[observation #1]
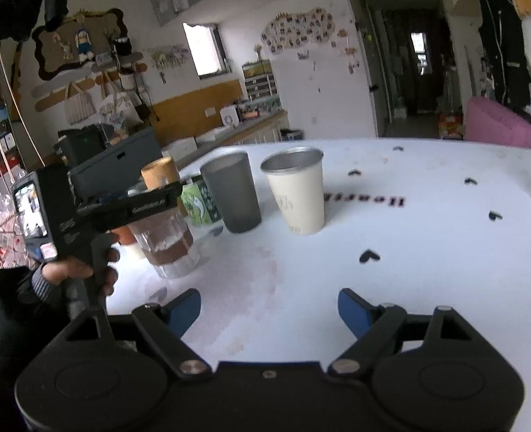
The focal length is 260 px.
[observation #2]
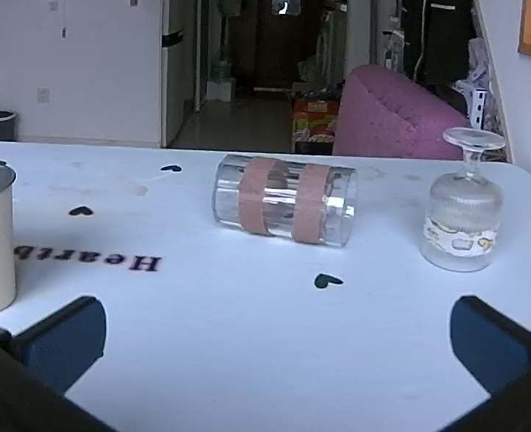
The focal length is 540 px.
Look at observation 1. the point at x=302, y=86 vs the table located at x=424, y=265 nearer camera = the table located at x=424, y=265
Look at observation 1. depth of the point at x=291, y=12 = 222 cm
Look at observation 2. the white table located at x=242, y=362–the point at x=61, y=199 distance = 33 cm
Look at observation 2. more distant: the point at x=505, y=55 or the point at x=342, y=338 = the point at x=505, y=55
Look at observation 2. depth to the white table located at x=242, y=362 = 35 cm
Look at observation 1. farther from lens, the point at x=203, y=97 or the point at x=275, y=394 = the point at x=203, y=97
